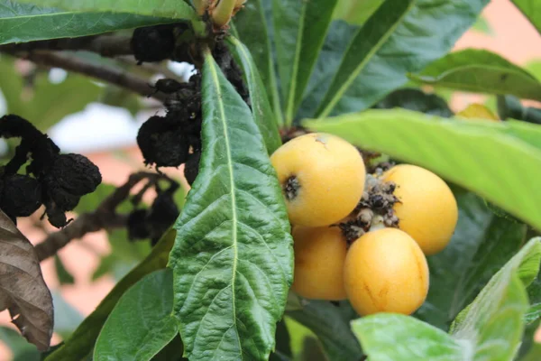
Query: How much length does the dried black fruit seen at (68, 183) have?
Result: 1.1 inches.
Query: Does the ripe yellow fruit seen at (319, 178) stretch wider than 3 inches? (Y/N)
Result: N.
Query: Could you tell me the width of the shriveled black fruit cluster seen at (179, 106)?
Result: 1.5 inches.
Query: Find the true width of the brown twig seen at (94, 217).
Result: 0.4 inches.
